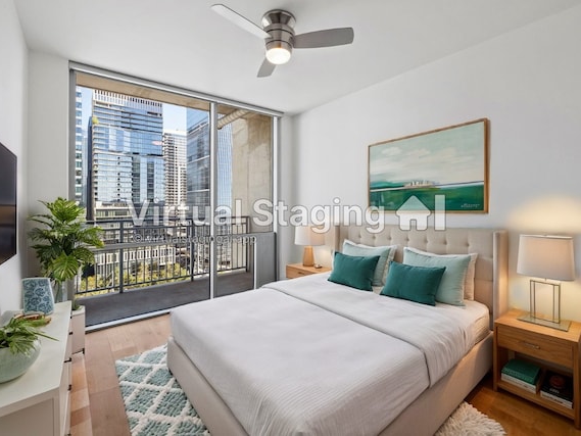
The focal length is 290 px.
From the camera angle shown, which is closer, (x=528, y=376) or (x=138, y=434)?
(x=138, y=434)

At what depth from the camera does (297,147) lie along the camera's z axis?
15.4ft

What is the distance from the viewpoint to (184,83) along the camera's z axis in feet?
11.3

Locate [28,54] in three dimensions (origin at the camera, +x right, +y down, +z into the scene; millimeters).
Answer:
(-2429, -1512, 2695)

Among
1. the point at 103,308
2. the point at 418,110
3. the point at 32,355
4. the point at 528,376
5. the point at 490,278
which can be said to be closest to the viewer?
the point at 32,355

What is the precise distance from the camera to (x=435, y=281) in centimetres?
240

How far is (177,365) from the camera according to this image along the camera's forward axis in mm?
2165

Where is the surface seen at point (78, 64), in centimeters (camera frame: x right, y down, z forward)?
(-216, -155, 296)

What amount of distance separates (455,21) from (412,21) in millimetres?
347

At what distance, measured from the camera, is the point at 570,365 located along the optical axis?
1.88 metres

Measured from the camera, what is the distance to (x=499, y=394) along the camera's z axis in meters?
2.18

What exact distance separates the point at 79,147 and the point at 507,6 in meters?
4.06

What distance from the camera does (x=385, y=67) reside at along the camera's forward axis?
308cm

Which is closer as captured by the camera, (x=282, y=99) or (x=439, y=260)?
(x=439, y=260)

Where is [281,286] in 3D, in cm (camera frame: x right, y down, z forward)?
(-9, 67, 286)

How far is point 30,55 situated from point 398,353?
3.94 m

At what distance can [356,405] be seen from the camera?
4.19ft

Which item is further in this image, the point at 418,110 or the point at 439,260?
the point at 418,110

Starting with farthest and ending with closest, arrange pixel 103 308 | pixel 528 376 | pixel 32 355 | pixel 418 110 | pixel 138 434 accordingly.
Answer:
pixel 103 308 > pixel 418 110 > pixel 528 376 > pixel 138 434 > pixel 32 355

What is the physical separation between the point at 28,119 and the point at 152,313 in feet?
7.94

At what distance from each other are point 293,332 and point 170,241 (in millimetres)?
2584

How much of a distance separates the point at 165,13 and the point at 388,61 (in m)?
2.06

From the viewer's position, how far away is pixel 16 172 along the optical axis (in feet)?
7.02
